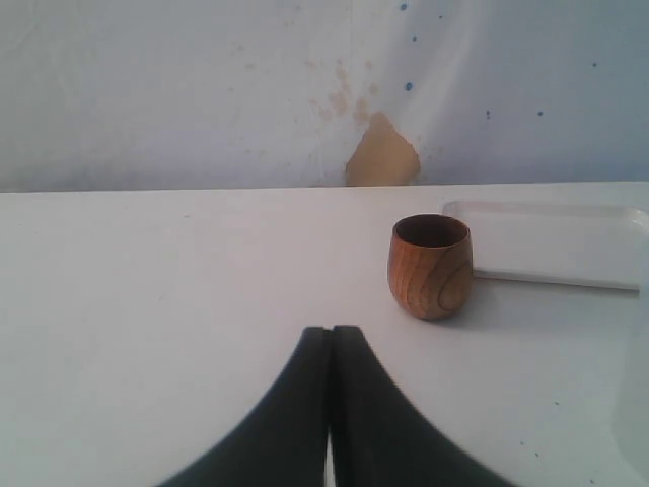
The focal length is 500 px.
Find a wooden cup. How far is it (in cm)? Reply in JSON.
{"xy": [431, 266], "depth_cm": 39.7}
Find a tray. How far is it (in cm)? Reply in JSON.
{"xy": [553, 245], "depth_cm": 53.2}
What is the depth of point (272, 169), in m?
0.729
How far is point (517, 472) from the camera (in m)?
0.314
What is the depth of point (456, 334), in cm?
41.9
